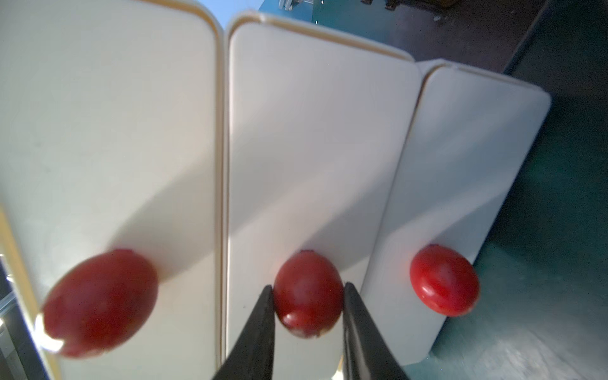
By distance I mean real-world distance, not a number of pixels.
> how far is it the spot at pixel (496, 362) to the spot at pixel (301, 336)
I'd say 12.1 cm.
> I want to know how far the spot at pixel (454, 219) is from the camera.
10.8 cm.
> How far back from the lens is the spot at pixel (403, 141)?
Close to 8.6 cm.
> Is it the spot at pixel (334, 300) or the spot at pixel (496, 362) that's farther from the camera?
It would be the spot at pixel (496, 362).
> Estimate the distance from the camera to the spot at pixel (460, 362).
That's 13.8 cm.
> Give me the depth of the spot at pixel (301, 336).
Its depth is about 8.1 cm.
> Depth reading at the spot at pixel (441, 291)?
9.8 cm.
